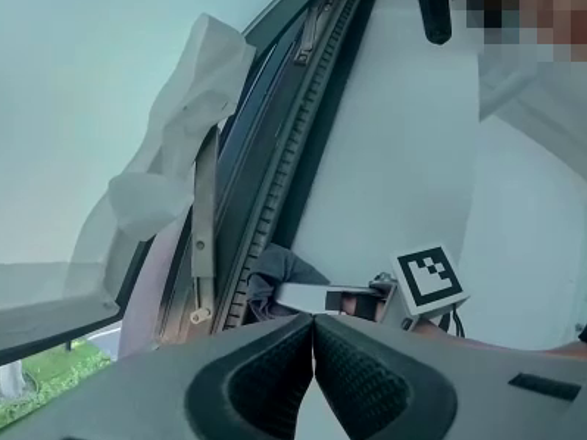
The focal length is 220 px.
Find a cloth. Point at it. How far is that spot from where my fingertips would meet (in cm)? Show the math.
Where the fingertips would meet: pixel (325, 308), depth ≈ 11.0 cm
Cloth: pixel (278, 265), depth ≈ 24.7 cm
Ahead = object depth - fingertip depth = 24.7 - 11.0 = 13.7 cm
Right of the fingertips ≈ -4.4 cm
Down from the fingertips ≈ 1.5 cm
Total distance = √(ahead² + right² + down²) = √(13.7² + (-4.4)² + 1.5²) = 14.5 cm
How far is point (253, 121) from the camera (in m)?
0.305
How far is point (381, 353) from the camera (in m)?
0.069
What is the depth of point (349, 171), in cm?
32.6
